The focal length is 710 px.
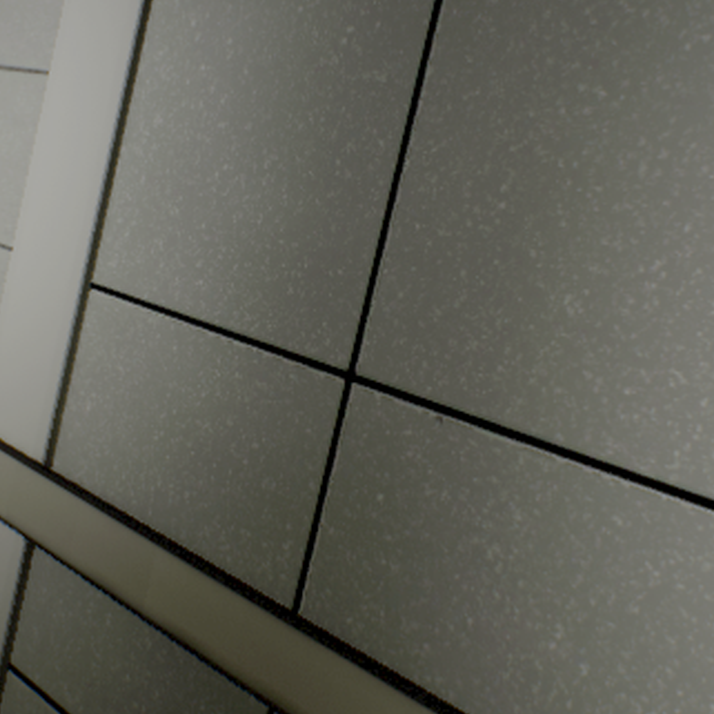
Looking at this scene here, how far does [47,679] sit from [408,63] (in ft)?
5.51

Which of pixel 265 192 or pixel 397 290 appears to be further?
pixel 265 192

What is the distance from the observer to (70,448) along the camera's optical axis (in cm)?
178

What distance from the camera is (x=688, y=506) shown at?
113 centimetres

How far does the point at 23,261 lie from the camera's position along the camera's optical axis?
71.5 inches

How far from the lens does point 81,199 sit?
5.60 feet

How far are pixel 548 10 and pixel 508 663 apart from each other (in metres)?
1.10

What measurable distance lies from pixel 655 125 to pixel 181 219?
39.3 inches

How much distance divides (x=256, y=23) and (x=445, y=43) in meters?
0.46

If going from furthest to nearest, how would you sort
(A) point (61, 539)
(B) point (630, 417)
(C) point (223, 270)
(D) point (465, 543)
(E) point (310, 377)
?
(A) point (61, 539)
(C) point (223, 270)
(E) point (310, 377)
(D) point (465, 543)
(B) point (630, 417)

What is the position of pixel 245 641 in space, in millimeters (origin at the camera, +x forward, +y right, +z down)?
(1459, -221, 541)

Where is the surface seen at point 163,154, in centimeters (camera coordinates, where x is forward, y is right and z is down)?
(161, -46, -48)

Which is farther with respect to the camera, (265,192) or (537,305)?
(265,192)

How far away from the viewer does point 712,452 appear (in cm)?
110

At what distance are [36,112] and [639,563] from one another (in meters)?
1.75

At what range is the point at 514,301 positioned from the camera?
1.23 m

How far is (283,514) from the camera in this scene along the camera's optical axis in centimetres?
148

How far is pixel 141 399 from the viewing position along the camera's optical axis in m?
1.66

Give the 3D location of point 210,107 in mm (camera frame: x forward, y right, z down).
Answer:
(1540, -335, -569)

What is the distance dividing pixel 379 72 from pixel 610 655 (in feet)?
3.53

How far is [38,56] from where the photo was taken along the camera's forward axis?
1.81m

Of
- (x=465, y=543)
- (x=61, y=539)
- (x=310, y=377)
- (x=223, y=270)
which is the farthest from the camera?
(x=61, y=539)

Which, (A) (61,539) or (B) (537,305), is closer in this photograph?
(B) (537,305)
